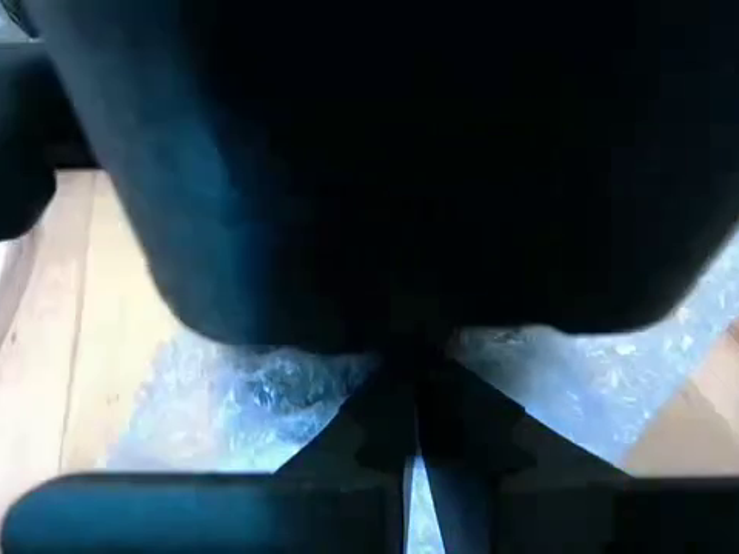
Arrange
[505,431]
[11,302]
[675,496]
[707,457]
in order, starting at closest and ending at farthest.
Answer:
[675,496] → [505,431] → [707,457] → [11,302]

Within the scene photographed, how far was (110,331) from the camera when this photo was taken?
0.848 ft

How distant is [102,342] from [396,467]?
241 millimetres

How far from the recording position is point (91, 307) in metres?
0.27

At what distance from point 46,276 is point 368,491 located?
314 millimetres

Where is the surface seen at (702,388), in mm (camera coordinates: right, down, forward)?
(152, 51, 225)

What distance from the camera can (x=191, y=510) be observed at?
1.36 inches

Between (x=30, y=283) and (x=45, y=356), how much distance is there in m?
0.06

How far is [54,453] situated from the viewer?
0.22 meters

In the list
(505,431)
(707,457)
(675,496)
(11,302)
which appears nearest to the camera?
(675,496)

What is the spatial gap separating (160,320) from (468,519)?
0.752 ft

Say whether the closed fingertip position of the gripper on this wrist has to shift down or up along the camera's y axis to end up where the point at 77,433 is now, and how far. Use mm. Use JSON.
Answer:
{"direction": "down", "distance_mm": 50}

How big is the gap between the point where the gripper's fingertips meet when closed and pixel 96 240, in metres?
0.27

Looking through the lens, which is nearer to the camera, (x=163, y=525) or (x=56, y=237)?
(x=163, y=525)

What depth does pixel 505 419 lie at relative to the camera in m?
0.07

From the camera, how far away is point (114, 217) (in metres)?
0.32

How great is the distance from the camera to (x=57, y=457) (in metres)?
0.22

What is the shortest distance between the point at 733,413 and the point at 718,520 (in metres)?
0.23

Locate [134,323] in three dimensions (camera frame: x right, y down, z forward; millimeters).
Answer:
(-124, 25, 261)

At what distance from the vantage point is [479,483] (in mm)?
64

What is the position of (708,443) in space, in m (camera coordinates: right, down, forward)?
(0.144, 0.071, 0.209)

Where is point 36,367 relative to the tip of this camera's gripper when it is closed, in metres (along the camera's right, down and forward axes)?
(-0.177, 0.025, 0.137)

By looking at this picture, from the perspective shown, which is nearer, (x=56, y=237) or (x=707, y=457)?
(x=707, y=457)

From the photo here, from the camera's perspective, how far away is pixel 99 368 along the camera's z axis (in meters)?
0.24

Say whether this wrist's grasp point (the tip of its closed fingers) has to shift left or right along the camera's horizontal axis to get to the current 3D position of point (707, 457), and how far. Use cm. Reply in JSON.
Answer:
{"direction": "right", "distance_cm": 13.1}

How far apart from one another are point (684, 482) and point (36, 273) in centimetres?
33.4

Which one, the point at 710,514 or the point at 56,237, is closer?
the point at 710,514
